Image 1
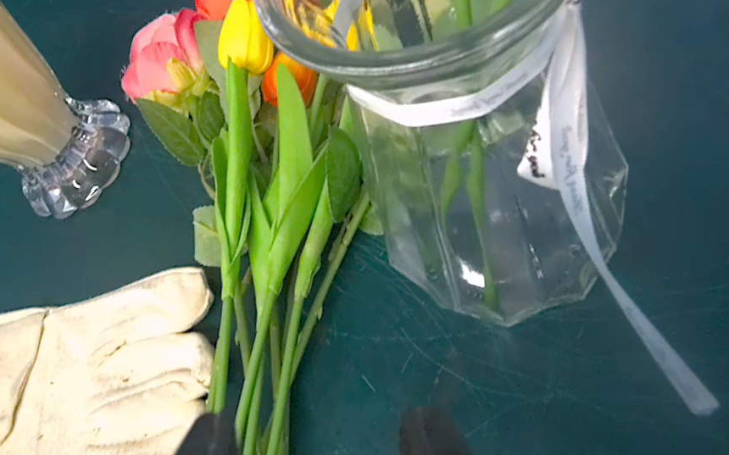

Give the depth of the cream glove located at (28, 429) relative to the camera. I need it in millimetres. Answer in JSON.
{"answer_mm": 339}
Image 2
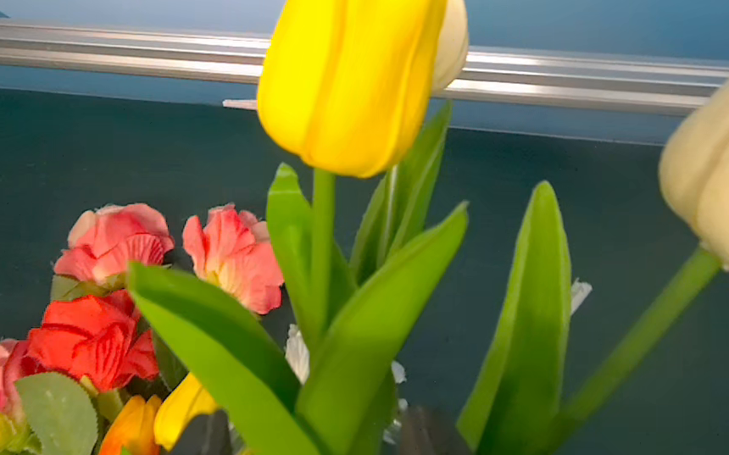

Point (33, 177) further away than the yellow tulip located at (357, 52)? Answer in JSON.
{"answer": true}
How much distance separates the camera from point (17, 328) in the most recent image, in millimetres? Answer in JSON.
{"answer_mm": 407}
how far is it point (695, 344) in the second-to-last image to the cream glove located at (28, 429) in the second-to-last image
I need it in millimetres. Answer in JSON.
{"answer_mm": 349}
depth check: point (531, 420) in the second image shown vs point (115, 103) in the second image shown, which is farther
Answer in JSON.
{"answer": "point (115, 103) in the second image shown"}
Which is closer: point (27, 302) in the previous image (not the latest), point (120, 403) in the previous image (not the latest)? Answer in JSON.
{"answer": "point (120, 403) in the previous image (not the latest)"}
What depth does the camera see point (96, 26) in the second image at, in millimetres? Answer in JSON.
{"answer_mm": 480}
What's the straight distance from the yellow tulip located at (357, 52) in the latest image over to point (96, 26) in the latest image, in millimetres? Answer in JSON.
{"answer_mm": 462}
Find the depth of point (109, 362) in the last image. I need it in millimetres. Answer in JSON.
{"answer_mm": 340}
